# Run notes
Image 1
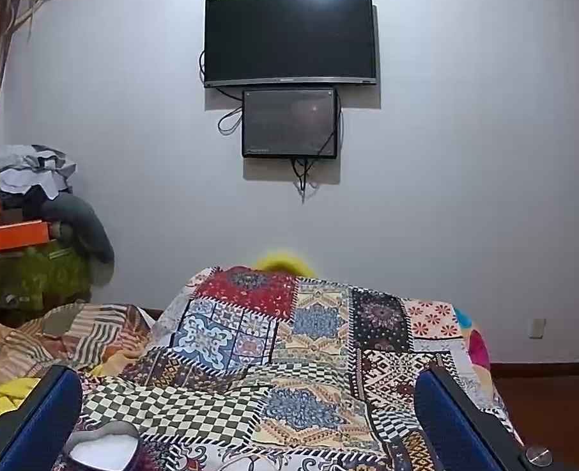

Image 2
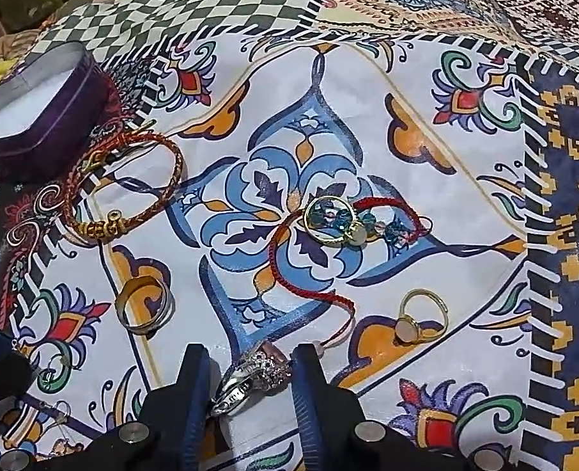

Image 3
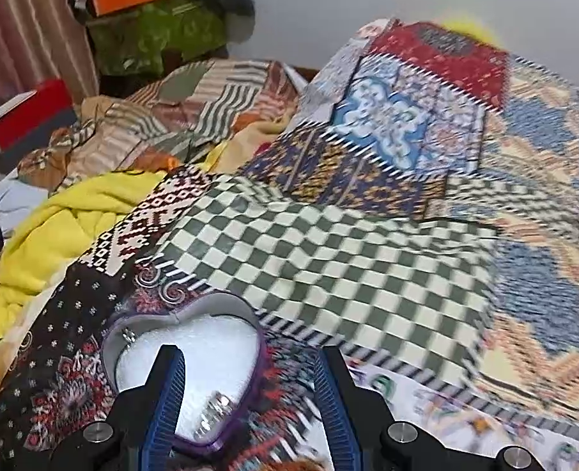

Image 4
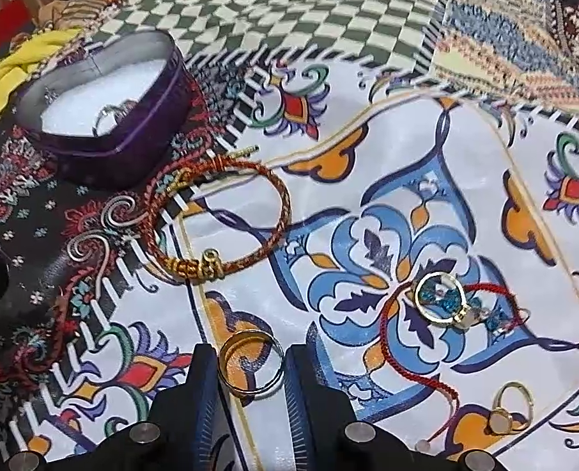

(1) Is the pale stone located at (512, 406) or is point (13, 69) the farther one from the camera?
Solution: point (13, 69)
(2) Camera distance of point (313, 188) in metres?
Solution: approx. 0.17 m
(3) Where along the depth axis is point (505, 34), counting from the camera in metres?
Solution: approx. 0.24 m
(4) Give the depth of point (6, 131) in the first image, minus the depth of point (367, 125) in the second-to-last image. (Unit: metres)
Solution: 1.36 m
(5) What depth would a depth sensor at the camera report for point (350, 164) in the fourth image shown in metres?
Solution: approx. 0.17 m
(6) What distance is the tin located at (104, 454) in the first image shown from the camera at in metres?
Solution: approx. 0.37 m
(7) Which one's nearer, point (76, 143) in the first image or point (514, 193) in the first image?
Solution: point (514, 193) in the first image
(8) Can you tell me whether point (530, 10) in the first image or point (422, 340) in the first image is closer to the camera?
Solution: point (422, 340) in the first image
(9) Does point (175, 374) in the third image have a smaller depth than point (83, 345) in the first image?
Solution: yes
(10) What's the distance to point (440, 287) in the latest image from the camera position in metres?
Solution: approx. 0.14 m
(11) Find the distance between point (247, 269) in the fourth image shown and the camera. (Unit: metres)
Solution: approx. 0.15 m
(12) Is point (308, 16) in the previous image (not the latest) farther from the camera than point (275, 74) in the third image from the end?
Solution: yes
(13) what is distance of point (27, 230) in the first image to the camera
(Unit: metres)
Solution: approx. 1.42 m
